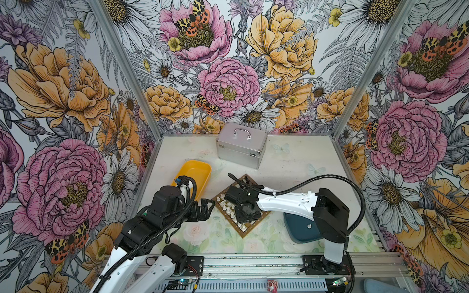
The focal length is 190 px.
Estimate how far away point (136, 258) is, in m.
0.42
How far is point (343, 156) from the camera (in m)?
1.20
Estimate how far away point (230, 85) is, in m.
1.02
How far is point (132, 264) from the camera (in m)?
0.41
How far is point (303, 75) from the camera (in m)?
0.98
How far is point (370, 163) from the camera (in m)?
0.96
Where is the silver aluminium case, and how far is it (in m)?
(235, 143), 0.993 m
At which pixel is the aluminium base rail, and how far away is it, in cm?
(291, 266), 76.7 cm
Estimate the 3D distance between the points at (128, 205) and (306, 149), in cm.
106.1
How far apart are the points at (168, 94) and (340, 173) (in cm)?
107.7
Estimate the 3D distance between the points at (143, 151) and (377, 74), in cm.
132.1
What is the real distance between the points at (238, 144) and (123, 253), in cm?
68.0
